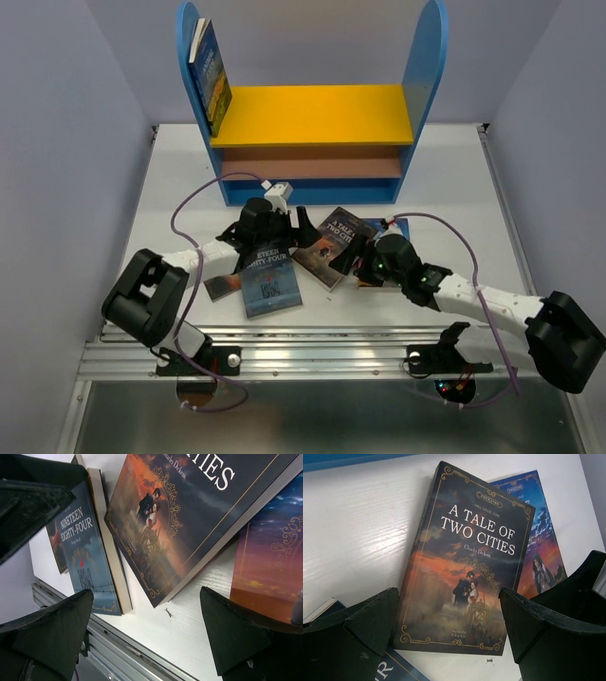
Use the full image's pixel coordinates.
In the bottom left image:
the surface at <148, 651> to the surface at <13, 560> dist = 57.7 centimetres
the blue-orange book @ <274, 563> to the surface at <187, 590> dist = 9.5 centimetres
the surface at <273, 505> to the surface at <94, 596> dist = 26.0 centimetres
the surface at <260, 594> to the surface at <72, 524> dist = 27.2 centimetres
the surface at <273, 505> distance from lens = 11.4 centimetres
